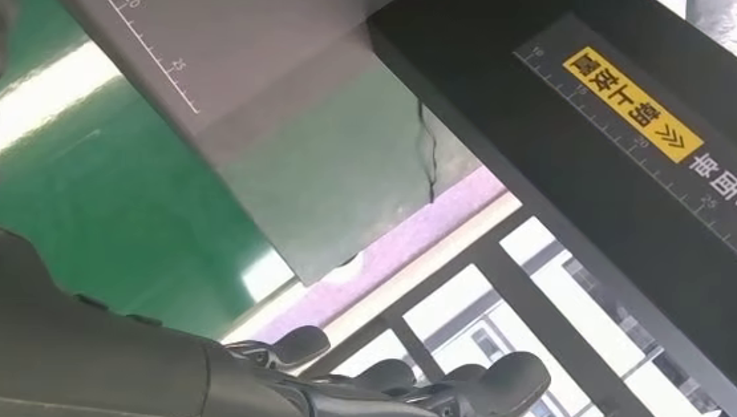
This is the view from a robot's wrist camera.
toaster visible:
no
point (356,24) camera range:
0.40 m
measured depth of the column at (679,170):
0.31 m
